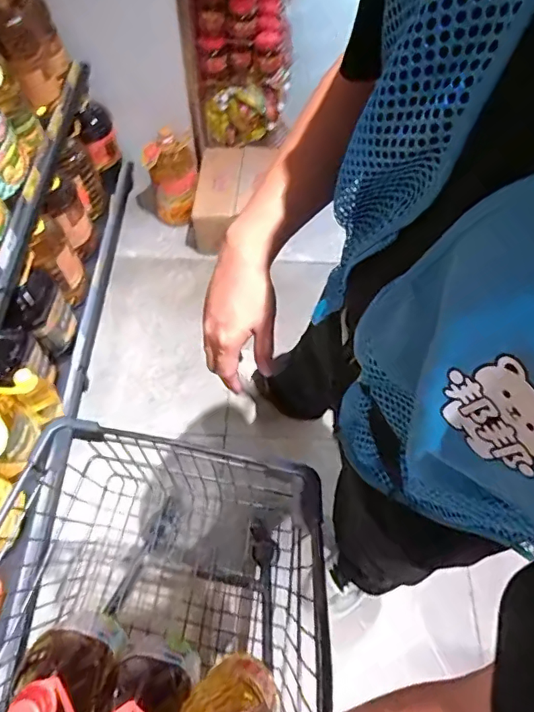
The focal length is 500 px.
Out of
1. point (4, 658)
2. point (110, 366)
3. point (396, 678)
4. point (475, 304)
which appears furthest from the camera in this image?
point (110, 366)

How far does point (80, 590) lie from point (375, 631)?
0.683m

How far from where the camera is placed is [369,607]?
47.33 inches

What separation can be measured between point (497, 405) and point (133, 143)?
1.708 metres

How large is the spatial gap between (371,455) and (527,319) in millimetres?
331

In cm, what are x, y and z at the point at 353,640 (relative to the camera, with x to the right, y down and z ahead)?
(18.4, 60.9, 117.1)

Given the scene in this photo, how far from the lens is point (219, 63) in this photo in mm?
1421

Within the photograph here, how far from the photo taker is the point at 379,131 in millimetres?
290

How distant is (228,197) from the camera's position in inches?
62.40

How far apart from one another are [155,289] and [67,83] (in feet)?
2.101

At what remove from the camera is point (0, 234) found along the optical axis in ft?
3.256

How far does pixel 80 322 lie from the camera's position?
139.6cm

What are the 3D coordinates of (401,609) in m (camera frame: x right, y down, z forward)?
(0.295, 0.556, 1.200)

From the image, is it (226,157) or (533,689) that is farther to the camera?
(226,157)

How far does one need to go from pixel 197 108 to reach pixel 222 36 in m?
0.231

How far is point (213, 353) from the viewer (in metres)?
0.523

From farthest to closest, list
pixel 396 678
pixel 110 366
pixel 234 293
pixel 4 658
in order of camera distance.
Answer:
pixel 110 366 → pixel 396 678 → pixel 4 658 → pixel 234 293

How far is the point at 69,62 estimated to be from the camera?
1273mm

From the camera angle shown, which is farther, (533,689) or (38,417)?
(38,417)

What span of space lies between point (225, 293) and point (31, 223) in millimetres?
834

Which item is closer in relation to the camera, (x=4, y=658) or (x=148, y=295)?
(x=4, y=658)

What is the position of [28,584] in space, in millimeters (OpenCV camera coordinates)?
(-554, 520, 1186)

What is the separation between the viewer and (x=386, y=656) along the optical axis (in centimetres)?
115.6
